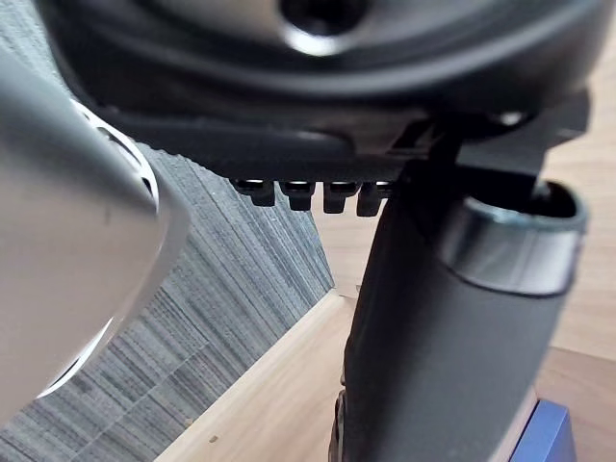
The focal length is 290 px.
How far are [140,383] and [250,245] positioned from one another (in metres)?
0.348

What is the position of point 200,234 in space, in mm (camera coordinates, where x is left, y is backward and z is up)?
(255, -610, 25)

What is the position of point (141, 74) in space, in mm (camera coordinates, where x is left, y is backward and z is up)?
(27, -42, 25)

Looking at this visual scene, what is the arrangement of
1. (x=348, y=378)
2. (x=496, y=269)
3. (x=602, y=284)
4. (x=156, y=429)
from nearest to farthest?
(x=496, y=269)
(x=348, y=378)
(x=602, y=284)
(x=156, y=429)

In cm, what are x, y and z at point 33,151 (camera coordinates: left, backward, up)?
(11.1, -10.9, 3.6)

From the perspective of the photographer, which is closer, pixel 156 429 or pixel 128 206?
pixel 128 206

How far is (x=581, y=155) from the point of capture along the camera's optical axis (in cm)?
27.7

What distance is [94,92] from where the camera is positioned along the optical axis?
4.6cm

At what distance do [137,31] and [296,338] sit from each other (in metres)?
0.710

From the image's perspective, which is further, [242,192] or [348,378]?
[242,192]

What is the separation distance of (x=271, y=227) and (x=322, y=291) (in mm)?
229

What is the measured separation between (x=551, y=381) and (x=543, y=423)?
75 mm

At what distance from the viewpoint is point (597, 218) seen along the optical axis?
0.937 ft

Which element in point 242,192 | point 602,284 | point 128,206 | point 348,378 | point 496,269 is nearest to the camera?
point 496,269

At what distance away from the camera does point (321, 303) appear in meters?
0.766

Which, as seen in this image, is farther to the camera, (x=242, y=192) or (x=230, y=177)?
(x=242, y=192)

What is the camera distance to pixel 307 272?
76.1 cm

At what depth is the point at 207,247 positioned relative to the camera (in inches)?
24.38

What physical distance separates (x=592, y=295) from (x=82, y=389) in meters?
0.783

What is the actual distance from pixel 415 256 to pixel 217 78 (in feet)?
0.137

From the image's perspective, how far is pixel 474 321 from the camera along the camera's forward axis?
0.046 metres

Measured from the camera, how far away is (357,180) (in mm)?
82

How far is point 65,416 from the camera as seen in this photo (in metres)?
0.500
